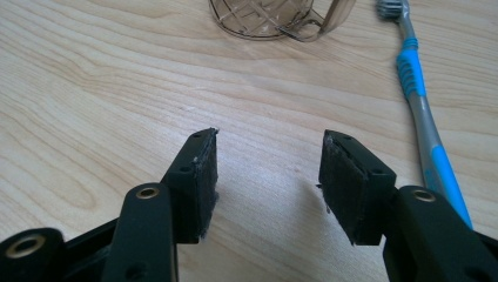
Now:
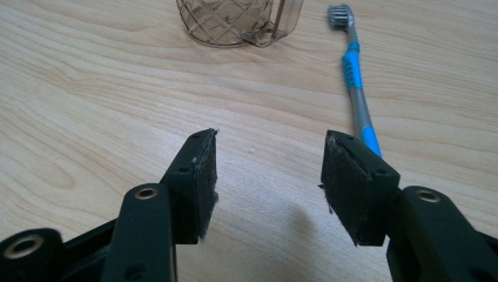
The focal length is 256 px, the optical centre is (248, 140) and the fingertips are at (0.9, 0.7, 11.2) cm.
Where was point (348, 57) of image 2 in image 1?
[406, 56]
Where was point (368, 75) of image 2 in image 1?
[426, 78]
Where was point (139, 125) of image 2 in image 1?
[166, 132]
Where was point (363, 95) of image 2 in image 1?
[427, 105]
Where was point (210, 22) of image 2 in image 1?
[245, 10]
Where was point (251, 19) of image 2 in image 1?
[293, 7]
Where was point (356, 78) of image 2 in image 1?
[418, 83]
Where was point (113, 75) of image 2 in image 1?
[134, 71]
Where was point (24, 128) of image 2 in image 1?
[36, 133]
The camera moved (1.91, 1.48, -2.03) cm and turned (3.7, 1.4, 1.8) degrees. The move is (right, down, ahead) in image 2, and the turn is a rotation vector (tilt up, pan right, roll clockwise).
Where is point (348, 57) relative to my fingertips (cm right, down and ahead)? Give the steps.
In image 1: (406, 56)
Lens distortion: small
With the camera's turn undone = (406, 56) rotated by (-3.7, -1.4, -1.8) degrees = (392, 70)
Disparity in x = 392 - 348 = 44 px
Pixels from centre = 392 - 248 = 144 px
Depth = (focal length · move right - pixels from centre · move ahead) / disparity = (256 · 1.91 - 144 · (-2.03)) / 44 = (488.96 - (-292.32)) / 44 = 781.28 / 44 = 17.8 cm
Right of the camera = (x - centre x) · depth / focal length = (348 - 248) · 17.8 / 256 = 7.0 cm
Down from the camera = (y - centre y) · depth / focal length = (57 - 140) · 17.8 / 256 = -5.8 cm
From the fingertips = (right, down, depth) - fingertips = (7.0, -5.8, 17.8) - (0.9, 0.7, 11.2) = (6.1, -6.5, 6.6) cm
Would closing now pinch that exact spot? no
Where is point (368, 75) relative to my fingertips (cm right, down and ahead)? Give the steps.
In image 1: (426, 78)
Lens distortion: small
With the camera's turn undone = (426, 78) rotated by (-3.7, -1.4, -1.8) degrees = (413, 91)
Disparity in x = 413 - 368 = 45 px
Pixels from centre = 413 - 248 = 165 px
Depth = (focal length · move right - pixels from centre · move ahead) / disparity = (256 · 1.91 - 165 · (-2.03)) / 45 = (488.96 - (-334.95)) / 45 = 823.91 / 45 = 18.3 cm
Right of the camera = (x - centre x) · depth / focal length = (368 - 248) · 18.3 / 256 = 8.6 cm
Down from the camera = (y - centre y) · depth / focal length = (75 - 140) · 18.3 / 256 = -4.6 cm
From the fingertips = (right, down, depth) - fingertips = (8.6, -4.6, 18.3) - (0.9, 0.7, 11.2) = (7.7, -5.3, 7.1) cm
Would closing now pinch that exact spot? no
